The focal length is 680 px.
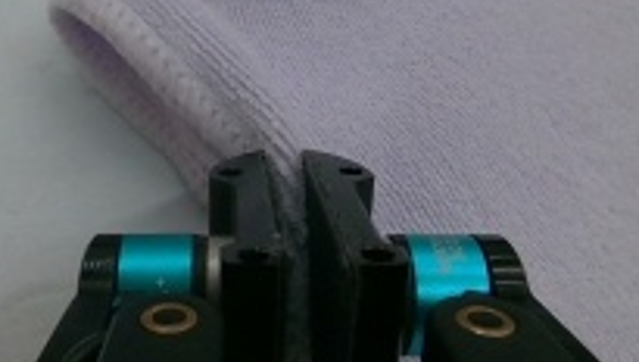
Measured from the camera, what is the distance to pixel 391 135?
116mm

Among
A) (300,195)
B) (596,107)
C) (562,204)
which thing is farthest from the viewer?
(596,107)

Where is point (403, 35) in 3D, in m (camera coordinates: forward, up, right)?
(0.135, 0.028, 0.016)

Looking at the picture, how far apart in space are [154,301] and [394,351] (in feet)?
0.091

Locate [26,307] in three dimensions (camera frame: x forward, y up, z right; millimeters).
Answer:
(97, -19, -44)

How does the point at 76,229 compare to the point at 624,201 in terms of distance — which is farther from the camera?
the point at 624,201

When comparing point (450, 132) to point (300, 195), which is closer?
point (300, 195)

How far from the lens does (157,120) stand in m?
0.101

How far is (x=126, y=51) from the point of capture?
9.8 cm

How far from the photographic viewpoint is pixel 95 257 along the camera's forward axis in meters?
0.076

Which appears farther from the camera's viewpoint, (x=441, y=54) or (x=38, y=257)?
(x=441, y=54)

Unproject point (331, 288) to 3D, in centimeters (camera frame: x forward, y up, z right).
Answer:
(8.2, -1.3, 0.1)

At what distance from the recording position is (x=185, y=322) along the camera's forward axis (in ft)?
0.222

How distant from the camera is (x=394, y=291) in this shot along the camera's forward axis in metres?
0.077

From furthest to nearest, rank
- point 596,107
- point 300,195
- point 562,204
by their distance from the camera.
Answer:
point 596,107, point 562,204, point 300,195

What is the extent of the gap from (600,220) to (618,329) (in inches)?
0.72

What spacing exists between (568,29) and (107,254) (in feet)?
0.388

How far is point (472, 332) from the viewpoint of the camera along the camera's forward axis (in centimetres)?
7.2

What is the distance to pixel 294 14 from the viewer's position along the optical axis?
0.417 ft

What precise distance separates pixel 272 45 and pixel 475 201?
0.043 metres

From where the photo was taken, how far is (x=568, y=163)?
125 mm

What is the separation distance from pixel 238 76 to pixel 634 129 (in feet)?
0.266
